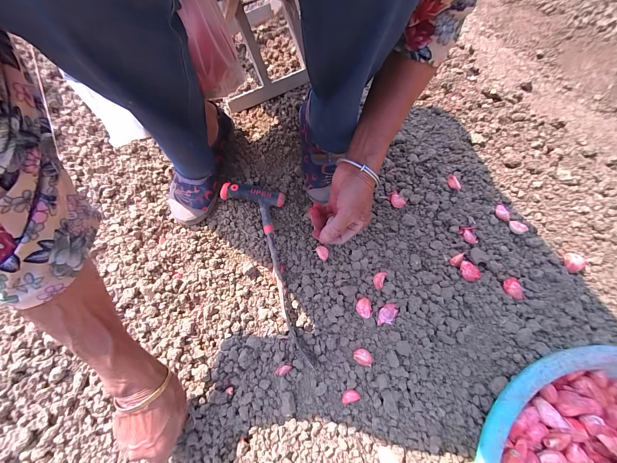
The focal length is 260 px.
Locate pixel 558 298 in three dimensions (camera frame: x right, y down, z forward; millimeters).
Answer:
(395, 106, 412)

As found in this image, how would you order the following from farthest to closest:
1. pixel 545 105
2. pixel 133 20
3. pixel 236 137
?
1. pixel 545 105
2. pixel 236 137
3. pixel 133 20

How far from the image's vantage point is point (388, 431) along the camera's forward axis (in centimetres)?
36.3

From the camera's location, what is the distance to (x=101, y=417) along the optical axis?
386mm

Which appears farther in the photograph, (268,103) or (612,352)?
(268,103)

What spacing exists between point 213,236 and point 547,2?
106.5 centimetres

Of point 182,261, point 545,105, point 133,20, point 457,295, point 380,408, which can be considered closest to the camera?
point 133,20

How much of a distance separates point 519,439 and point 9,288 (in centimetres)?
50.6

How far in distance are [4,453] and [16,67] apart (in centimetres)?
51.3

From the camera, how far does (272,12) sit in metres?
0.668

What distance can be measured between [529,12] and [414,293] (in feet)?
2.903

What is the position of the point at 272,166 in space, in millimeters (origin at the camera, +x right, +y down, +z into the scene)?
(-75, -135, 545)

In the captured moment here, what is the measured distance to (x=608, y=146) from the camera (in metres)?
0.589

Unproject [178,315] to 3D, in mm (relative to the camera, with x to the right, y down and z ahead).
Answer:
(-216, 139, 434)

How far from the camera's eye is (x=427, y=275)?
43.5 centimetres

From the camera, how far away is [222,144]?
505 mm

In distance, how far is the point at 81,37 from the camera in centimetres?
16.4

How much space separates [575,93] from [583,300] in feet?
1.878

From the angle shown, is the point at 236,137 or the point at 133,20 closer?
the point at 133,20

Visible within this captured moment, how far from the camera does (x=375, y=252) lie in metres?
0.459

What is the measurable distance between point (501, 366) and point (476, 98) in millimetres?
534

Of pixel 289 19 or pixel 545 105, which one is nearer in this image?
pixel 289 19

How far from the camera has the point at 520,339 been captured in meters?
0.390
